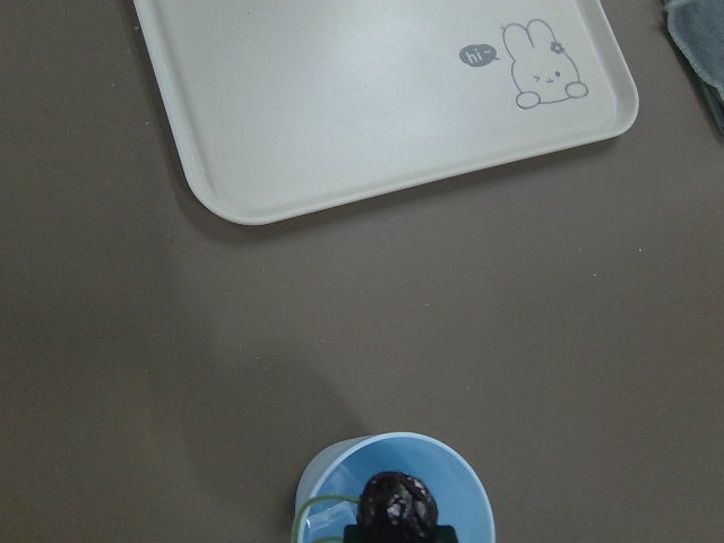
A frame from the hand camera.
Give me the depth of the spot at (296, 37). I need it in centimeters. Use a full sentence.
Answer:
The spot at (296, 37) has a depth from the camera of 31.6 cm.
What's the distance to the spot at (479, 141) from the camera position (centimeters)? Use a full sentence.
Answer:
From the lens, the spot at (479, 141) is about 33.3 cm away.
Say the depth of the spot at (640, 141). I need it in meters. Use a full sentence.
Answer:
The z-distance from the camera to the spot at (640, 141) is 0.370 m.
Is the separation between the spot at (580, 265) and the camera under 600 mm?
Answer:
yes
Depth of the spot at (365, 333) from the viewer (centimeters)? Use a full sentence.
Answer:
The distance from the camera to the spot at (365, 333) is 29.0 cm.
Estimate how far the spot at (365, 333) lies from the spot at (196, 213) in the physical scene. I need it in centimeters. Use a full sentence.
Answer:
The 3D distance between the spot at (196, 213) and the spot at (365, 333) comes to 11.1 cm.
